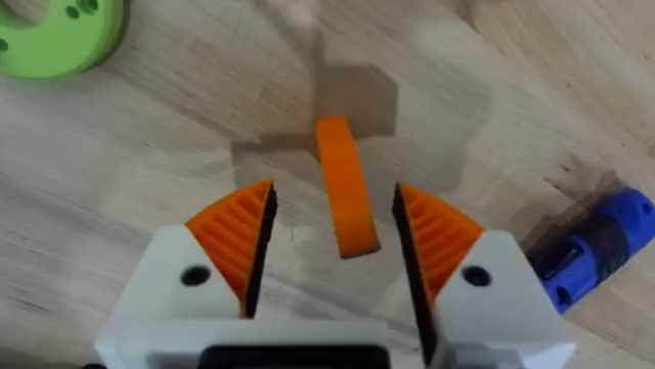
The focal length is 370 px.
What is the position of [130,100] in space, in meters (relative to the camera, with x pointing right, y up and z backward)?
(-0.118, 0.046, -0.220)

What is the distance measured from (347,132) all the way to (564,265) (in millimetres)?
198

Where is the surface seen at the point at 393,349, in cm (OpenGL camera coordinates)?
(5.8, -15.9, -35.0)

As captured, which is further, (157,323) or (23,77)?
(23,77)

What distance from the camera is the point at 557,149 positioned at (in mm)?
264

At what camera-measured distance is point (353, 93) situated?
23.1 cm

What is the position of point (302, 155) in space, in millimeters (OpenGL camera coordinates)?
(-19, 16, -247)

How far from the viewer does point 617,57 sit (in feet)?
0.777

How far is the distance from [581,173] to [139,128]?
0.307m

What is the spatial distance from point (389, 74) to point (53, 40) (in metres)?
0.177

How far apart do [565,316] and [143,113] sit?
0.392 meters

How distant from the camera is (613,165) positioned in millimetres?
275

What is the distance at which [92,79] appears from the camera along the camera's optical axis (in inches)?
8.36

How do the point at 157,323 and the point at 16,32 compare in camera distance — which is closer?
the point at 157,323

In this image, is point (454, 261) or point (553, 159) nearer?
point (454, 261)

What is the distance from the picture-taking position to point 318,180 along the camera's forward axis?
0.257 meters

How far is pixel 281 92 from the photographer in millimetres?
227

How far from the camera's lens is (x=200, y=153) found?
24.0 cm

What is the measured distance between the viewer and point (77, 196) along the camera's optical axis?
24.5 centimetres

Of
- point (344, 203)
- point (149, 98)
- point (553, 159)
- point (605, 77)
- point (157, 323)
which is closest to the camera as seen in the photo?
point (157, 323)

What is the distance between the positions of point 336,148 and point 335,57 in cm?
6.1

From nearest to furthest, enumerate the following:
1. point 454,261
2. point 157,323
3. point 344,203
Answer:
point 157,323 → point 454,261 → point 344,203
